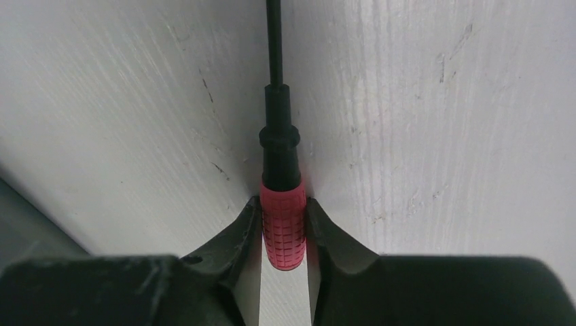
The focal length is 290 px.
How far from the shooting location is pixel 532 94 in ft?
0.36

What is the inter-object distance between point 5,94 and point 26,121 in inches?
0.47

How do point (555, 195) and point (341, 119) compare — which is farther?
point (555, 195)

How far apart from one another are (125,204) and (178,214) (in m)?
0.03

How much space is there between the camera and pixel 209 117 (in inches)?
4.68

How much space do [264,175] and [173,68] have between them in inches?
2.10

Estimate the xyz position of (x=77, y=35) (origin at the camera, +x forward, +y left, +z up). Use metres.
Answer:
(0.099, 0.072, 0.044)

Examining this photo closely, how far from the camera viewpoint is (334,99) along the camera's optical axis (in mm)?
113

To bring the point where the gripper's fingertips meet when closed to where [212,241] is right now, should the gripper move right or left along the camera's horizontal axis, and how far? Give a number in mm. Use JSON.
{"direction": "left", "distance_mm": 22}

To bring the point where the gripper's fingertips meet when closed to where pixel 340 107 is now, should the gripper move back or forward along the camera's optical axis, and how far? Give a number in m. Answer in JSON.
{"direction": "back", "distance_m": 0.034}

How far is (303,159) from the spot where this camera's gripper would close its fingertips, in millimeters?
28

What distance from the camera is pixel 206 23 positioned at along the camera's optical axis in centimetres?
9.6

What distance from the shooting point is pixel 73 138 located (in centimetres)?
12.6

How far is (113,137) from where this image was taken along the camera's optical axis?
4.95 inches

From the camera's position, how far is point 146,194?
0.485 ft

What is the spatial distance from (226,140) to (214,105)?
0.02 metres

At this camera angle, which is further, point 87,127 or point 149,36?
point 87,127

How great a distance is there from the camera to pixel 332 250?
0.257 ft

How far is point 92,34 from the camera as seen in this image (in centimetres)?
9.8

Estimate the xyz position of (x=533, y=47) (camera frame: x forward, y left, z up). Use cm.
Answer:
(9.9, -8.4, 4.0)

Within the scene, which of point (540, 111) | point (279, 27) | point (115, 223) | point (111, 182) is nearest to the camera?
point (279, 27)

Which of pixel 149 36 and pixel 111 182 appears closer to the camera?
pixel 149 36

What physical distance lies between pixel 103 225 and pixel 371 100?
0.16 m

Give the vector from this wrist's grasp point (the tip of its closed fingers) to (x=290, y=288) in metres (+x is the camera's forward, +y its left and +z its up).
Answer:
(0.058, -0.003, -0.070)

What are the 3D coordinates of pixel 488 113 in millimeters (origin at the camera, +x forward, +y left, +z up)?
(115, -80, 21)

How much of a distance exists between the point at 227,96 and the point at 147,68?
30mm

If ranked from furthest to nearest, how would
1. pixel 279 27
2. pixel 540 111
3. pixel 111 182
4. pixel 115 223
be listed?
pixel 115 223, pixel 111 182, pixel 540 111, pixel 279 27
